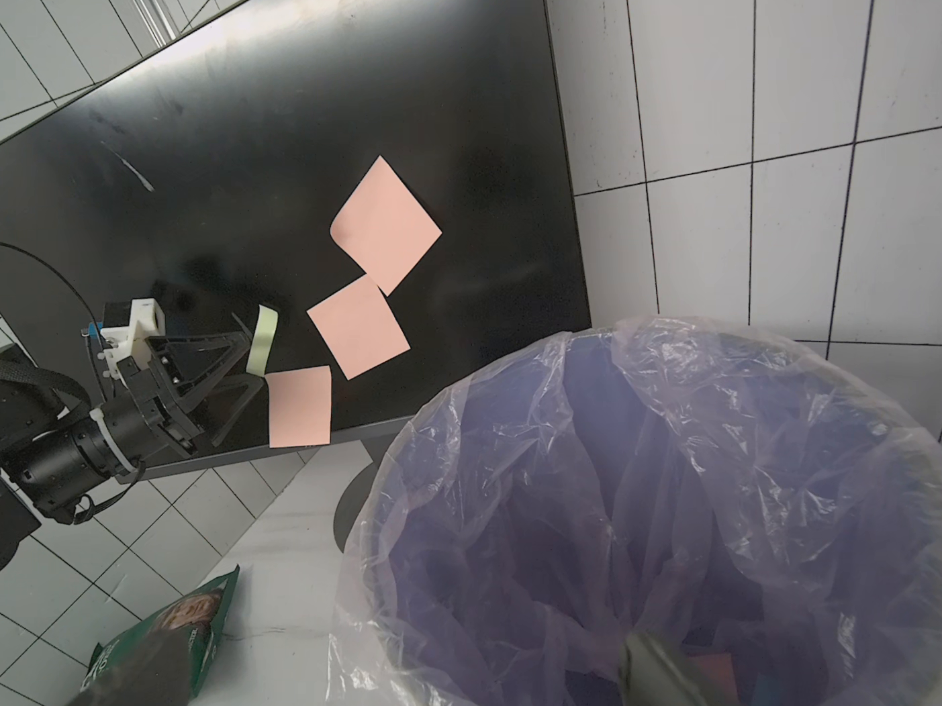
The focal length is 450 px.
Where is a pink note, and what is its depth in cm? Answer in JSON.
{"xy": [386, 230], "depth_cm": 38.8}
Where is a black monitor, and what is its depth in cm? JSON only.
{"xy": [176, 188], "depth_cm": 40.8}
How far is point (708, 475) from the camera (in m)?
0.27
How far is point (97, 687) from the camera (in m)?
0.08
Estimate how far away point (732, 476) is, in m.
0.26
